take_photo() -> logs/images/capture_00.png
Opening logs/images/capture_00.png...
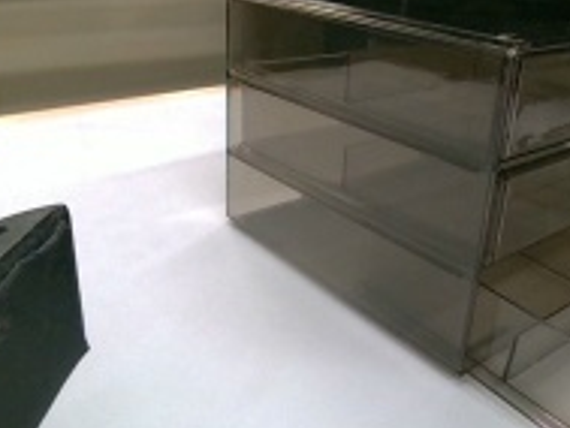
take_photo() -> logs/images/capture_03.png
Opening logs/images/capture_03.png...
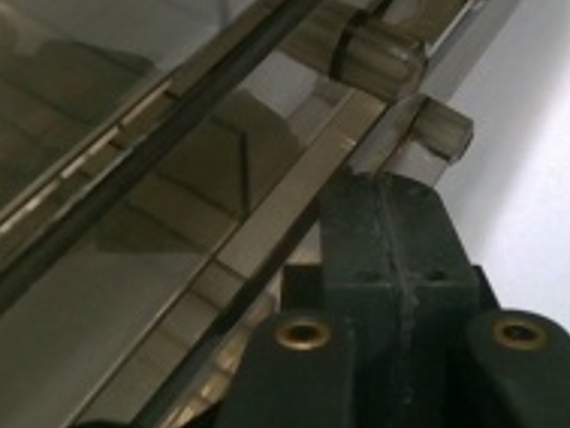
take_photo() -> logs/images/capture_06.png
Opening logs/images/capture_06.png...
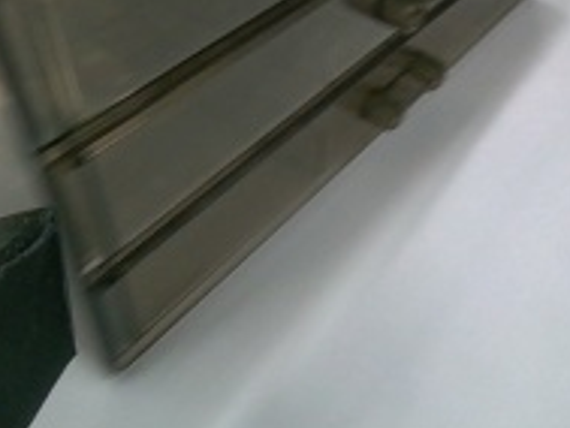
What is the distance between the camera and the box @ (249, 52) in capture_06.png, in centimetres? It's 13.9 cm away.
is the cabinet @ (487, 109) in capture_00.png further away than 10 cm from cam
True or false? True.
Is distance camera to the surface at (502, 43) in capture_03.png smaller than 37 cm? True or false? True.
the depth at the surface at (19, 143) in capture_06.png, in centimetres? 10.9 cm or so.
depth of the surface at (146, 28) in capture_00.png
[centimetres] That's 138.5 cm.
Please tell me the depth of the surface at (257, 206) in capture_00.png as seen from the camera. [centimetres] That's 27.4 cm.
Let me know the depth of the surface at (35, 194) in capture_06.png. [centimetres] The depth is 11.8 cm.
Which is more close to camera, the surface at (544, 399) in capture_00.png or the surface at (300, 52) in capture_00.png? It's the surface at (544, 399) in capture_00.png.
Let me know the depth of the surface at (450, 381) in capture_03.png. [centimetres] Somewhere near 6.9 cm.
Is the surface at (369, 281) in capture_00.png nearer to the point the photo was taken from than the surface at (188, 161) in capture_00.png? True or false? True.
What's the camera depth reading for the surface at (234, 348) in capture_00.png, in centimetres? The surface at (234, 348) in capture_00.png sits about 21.8 cm away.
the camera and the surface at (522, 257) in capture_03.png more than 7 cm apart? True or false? True.
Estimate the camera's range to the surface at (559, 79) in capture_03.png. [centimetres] Its depth is about 16.6 cm.
